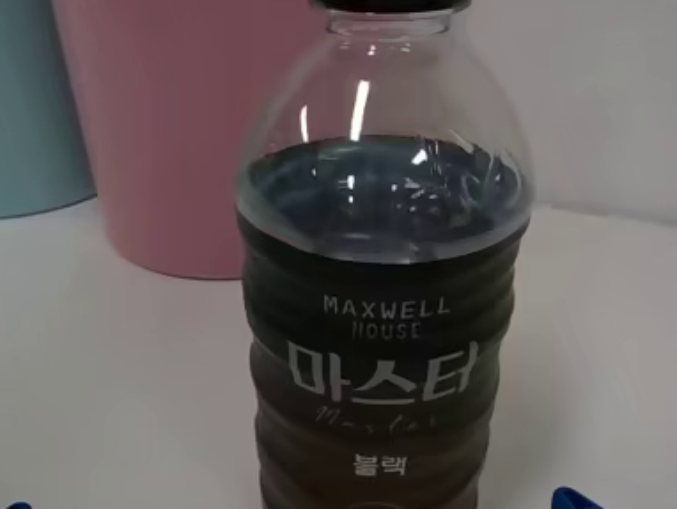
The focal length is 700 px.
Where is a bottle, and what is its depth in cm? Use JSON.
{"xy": [383, 220], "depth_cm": 13.9}
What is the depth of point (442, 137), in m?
0.14
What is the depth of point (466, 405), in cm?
17.0
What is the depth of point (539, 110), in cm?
38.8
